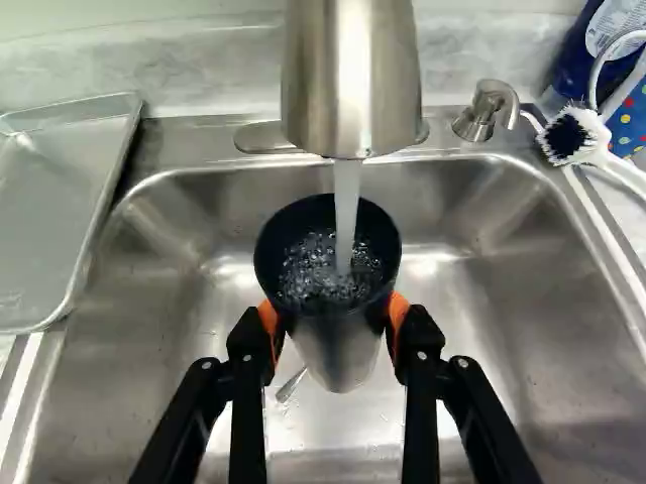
From where the picture was taken, the steel sink at <486, 253> is about 41 cm away.
Comparing how far the running faucet at <348, 82> and point <223, 94> are from the camera, the nearer is the running faucet at <348, 82>.
The camera's distance to point <82, 216> comes out to 27 cm.
